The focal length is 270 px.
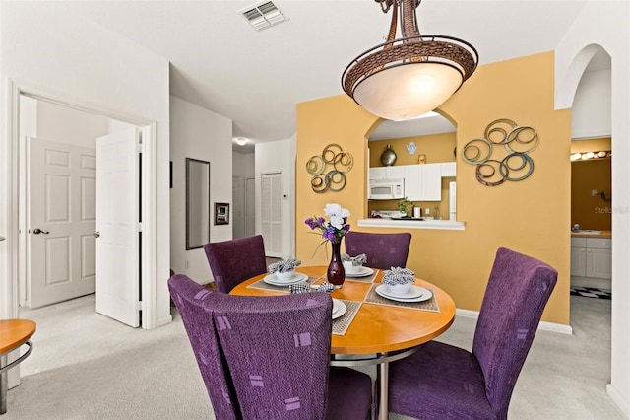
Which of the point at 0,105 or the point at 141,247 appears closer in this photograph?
the point at 0,105

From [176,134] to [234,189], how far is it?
3325 mm

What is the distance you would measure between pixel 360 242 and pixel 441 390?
52.1 inches

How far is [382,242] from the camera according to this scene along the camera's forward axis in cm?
225

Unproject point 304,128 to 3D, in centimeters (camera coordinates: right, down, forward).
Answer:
(-15, -114, 386)

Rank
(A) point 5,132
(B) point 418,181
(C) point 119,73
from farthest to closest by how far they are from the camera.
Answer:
(B) point 418,181 > (C) point 119,73 > (A) point 5,132

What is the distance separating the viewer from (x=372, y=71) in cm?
130

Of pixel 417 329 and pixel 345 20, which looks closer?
pixel 417 329

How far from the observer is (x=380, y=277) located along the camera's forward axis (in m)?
1.75

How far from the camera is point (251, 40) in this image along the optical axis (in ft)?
8.17

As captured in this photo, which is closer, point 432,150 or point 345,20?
point 345,20

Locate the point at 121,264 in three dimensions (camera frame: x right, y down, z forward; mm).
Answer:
(-1981, 560, 2816)

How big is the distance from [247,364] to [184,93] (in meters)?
3.86

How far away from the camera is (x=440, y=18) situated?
2.17 metres

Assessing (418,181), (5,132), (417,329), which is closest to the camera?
(417,329)

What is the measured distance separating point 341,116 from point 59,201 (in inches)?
145

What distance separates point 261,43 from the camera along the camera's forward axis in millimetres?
2535

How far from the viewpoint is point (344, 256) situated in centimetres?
195

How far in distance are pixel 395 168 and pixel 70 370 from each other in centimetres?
508

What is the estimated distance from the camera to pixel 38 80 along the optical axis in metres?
1.95

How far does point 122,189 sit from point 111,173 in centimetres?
31

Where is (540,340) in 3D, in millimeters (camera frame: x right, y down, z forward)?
(1998, 1153, 2432)

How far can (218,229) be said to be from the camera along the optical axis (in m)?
4.55
